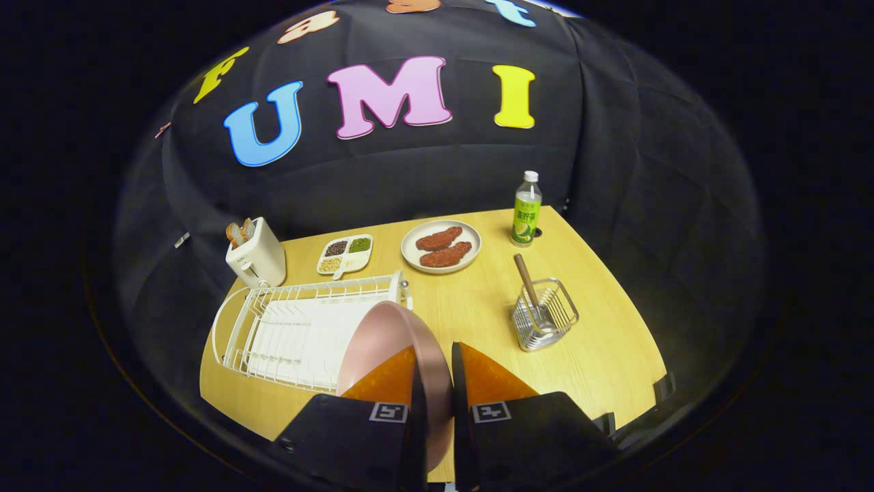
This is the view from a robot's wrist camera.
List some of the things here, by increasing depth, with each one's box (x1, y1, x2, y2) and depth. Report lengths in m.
1. metal wire basket: [512, 277, 579, 351], 0.344 m
2. white dish rack: [211, 271, 412, 392], 0.378 m
3. white toaster: [225, 217, 286, 288], 0.425 m
4. green bottle: [511, 171, 542, 247], 0.452 m
5. brown steak: [420, 241, 472, 268], 0.517 m
6. white divided tray: [316, 234, 374, 280], 0.538 m
7. white plate: [401, 220, 482, 273], 0.550 m
8. brown steak: [416, 226, 462, 251], 0.565 m

